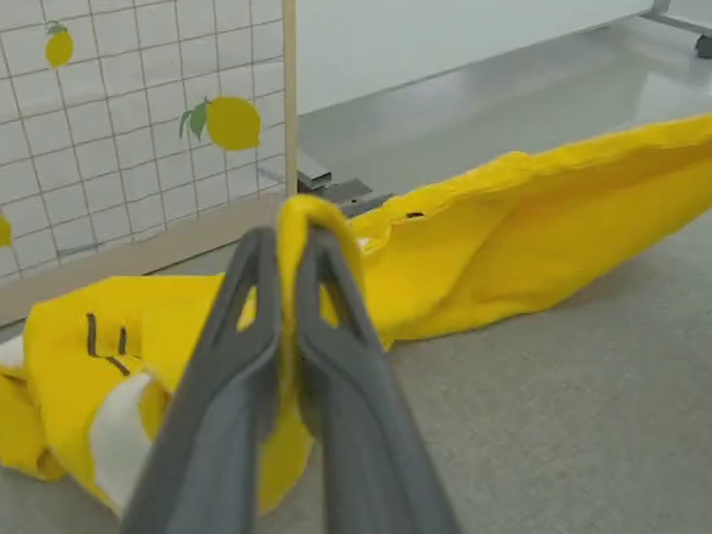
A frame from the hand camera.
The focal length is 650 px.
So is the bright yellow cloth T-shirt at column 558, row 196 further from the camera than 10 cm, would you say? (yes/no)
yes
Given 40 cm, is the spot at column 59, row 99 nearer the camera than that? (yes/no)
no
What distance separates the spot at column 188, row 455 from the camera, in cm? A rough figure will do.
about 7 cm
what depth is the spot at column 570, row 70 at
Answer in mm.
about 1533 mm
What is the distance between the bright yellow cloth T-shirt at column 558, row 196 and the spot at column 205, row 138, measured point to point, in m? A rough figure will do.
about 0.60 m
